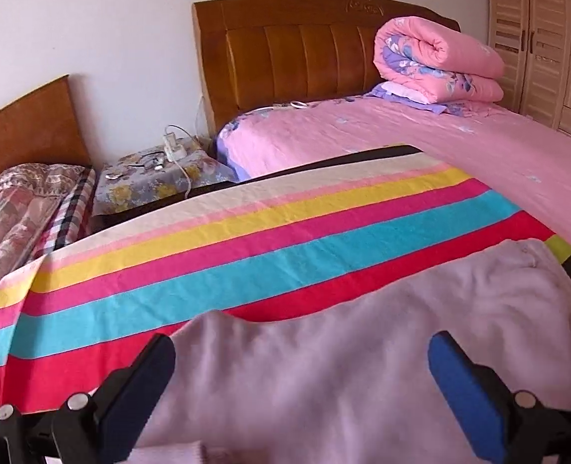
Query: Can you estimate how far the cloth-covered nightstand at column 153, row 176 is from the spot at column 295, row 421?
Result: about 1.088 meters
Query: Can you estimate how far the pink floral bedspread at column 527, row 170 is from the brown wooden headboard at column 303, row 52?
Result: about 1.090 meters
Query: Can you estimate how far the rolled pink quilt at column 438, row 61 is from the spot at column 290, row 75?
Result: about 0.674 meters
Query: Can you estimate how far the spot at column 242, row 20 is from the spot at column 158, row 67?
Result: about 0.429 meters
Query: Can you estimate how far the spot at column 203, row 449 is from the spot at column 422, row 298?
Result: about 0.212 meters
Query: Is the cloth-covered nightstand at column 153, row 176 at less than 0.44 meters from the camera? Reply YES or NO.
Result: NO
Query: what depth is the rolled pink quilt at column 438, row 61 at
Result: about 1.057 meters
